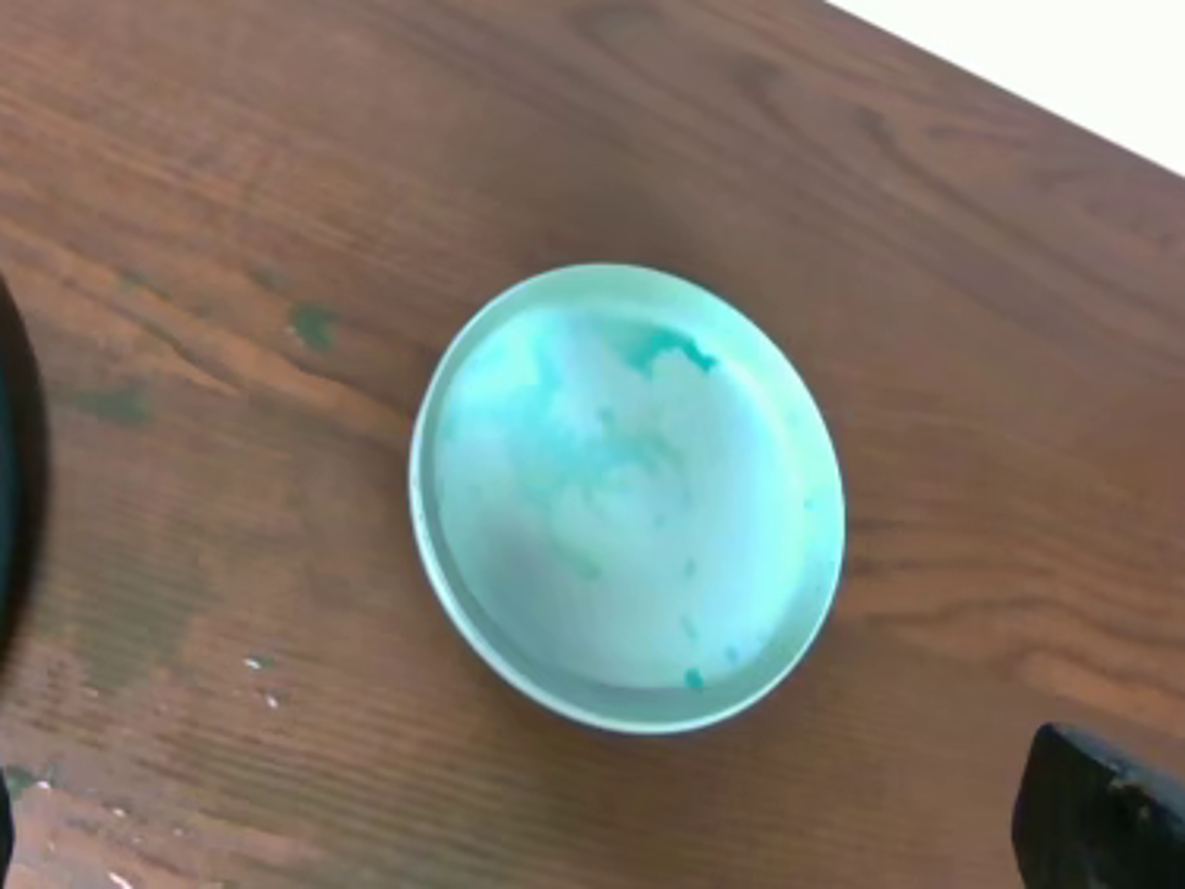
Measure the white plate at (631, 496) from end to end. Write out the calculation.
True span ~ 18.9 cm
Opposite edges: (627, 266), (627, 732)
Span in the image = 732 - 266 = 466 px
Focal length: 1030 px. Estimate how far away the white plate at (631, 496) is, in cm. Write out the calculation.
Distance from the camera = focal length * true span / span in the image = 1030 * 18.9 / 466 = 41.8 cm
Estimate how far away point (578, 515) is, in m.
0.411
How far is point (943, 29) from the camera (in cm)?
57.1
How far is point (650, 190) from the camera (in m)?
0.492
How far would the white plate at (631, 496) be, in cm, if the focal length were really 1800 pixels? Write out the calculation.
Distance from the camera = focal length * true span / span in the image = 1800 * 18.9 / 466 = 73.0 cm
